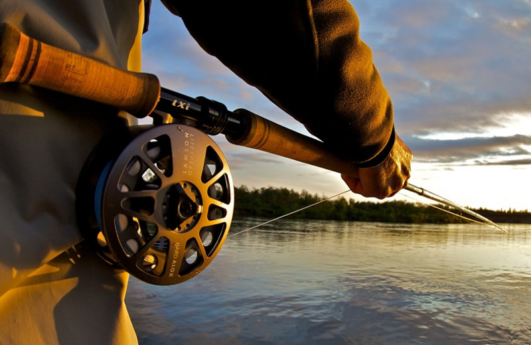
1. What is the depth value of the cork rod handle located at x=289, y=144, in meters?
0.588m
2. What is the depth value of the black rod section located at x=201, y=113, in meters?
0.477m
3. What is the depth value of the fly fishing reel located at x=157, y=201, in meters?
0.420m
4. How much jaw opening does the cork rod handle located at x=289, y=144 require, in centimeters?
2.4cm
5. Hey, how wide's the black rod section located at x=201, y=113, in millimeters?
22mm
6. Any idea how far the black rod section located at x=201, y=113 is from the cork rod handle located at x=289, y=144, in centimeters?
13.1cm
